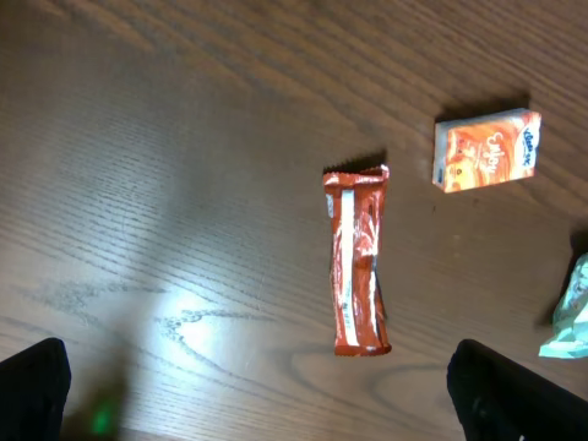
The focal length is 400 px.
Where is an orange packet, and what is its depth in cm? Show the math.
Location: (488, 145)
Edges: (481, 118), (493, 184)
Size in pixels = sqrt((493 - 481)^2 + (184 - 118)^2) = 67 px
True size ≈ 5.2 cm
Distance from the camera = focal length * true size / size in pixels = 400 * 5.2 / 67 = 31.0 cm
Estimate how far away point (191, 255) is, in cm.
33.7
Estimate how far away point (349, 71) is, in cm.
29.9
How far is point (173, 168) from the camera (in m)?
0.31
